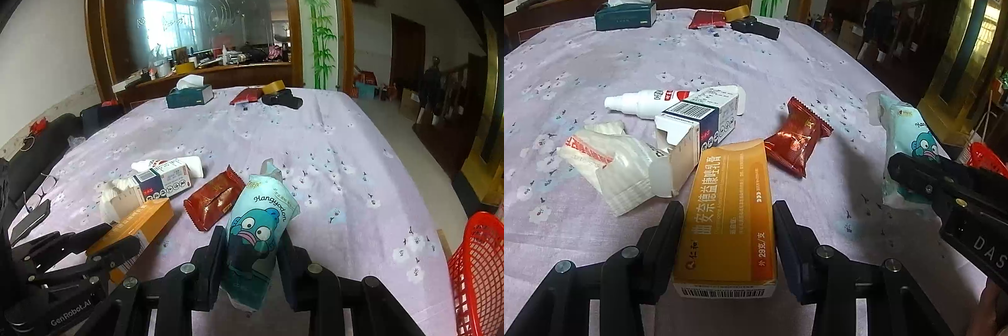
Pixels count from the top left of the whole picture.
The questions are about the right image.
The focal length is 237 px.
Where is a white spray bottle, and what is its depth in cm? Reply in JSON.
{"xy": [644, 101], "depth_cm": 21.8}
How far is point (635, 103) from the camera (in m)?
0.219
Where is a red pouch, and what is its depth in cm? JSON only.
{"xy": [706, 20], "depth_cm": 52.1}
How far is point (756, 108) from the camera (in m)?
0.267
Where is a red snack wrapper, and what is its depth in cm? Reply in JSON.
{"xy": [797, 138], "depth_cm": 19.0}
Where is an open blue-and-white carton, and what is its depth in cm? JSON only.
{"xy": [697, 125], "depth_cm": 16.2}
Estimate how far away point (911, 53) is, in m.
2.291
